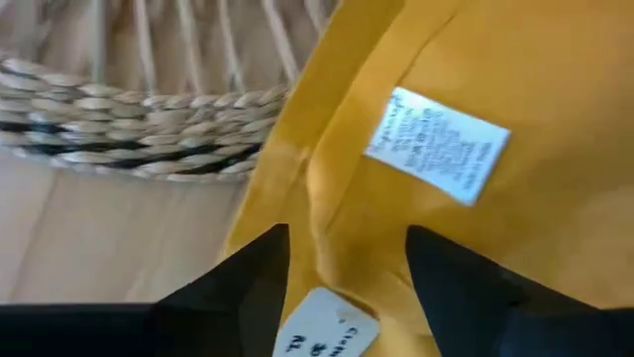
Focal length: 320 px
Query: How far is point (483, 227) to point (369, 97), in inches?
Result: Straight line: 2.1in.
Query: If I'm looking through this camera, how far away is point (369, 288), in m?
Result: About 0.107m from the camera.
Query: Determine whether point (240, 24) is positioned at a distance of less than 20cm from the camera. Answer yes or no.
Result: Yes.
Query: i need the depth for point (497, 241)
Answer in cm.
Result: 9.7cm or so.
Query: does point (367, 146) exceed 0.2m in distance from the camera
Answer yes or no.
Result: No.
